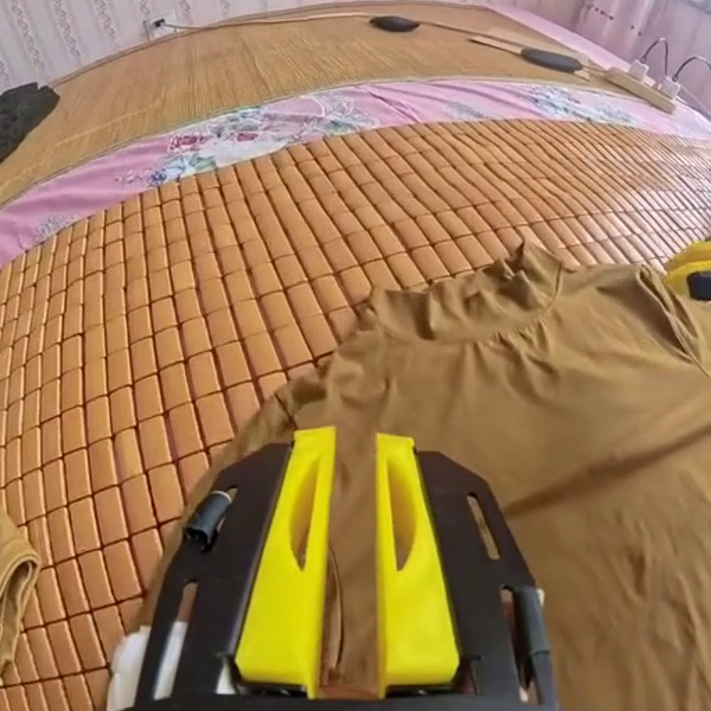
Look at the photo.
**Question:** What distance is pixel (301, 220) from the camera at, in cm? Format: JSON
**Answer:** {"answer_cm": 43.0}

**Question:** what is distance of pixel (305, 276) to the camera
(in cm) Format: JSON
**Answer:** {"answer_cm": 38.5}

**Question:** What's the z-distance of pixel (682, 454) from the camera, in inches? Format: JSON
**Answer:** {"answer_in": 10.9}

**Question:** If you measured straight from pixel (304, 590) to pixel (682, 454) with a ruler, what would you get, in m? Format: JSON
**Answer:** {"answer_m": 0.379}

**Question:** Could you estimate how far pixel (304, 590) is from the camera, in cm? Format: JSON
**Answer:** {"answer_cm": 6.5}

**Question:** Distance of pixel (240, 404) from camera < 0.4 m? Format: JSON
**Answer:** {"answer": true}

